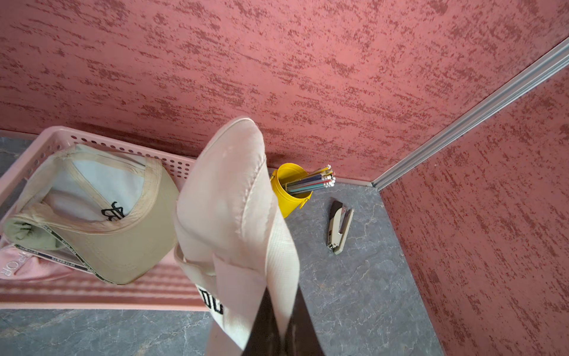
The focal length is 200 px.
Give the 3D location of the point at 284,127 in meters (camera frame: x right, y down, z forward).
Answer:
(0.004, -0.116, 0.506)

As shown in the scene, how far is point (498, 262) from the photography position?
502mm

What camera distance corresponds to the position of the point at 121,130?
1.443 feet

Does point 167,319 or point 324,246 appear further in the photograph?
point 324,246

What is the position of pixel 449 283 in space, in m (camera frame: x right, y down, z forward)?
(0.494, 0.296, 0.590)

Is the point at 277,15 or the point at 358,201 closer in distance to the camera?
the point at 277,15

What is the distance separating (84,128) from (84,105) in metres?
0.07

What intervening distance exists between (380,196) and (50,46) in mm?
898

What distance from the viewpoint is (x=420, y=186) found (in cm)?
69.1

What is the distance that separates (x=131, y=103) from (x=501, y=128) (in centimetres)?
88.1

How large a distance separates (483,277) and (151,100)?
887 mm

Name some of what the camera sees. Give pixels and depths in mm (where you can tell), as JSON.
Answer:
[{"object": "khaki cap", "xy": [107, 216], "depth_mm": 347}, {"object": "cream baseball cap", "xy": [228, 190]}, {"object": "pink cap", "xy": [19, 265]}, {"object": "pink basket", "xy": [92, 296], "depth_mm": 311}]

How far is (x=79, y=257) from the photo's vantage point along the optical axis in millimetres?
262

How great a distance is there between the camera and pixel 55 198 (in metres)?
0.29

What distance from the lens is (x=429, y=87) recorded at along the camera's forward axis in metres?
0.47

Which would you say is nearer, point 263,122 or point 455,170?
point 263,122

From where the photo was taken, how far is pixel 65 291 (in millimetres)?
303

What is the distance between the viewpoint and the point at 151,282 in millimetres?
350
